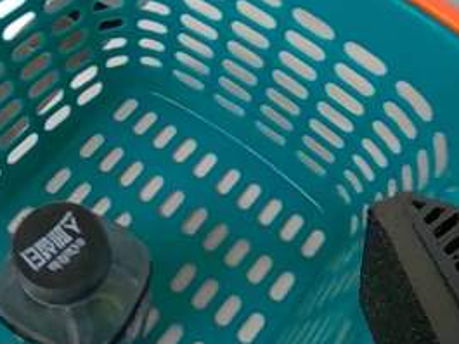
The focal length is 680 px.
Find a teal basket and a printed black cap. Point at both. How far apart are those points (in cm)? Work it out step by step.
Teal basket: pixel (108, 35), depth ≈ 44.1 cm
Printed black cap: pixel (61, 246), depth ≈ 27.2 cm
Offset across the image ≈ 11.4 cm
Depth offset = 44.1 - 27.2 = 16.9 cm
Total distance = √(offset across the image² + depth offset²) = √(11.4² + 16.9²) = 20.4 cm
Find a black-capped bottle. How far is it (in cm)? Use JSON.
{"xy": [70, 289], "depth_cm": 26.6}
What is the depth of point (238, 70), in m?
0.432
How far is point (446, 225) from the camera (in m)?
0.108
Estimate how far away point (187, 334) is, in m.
0.422
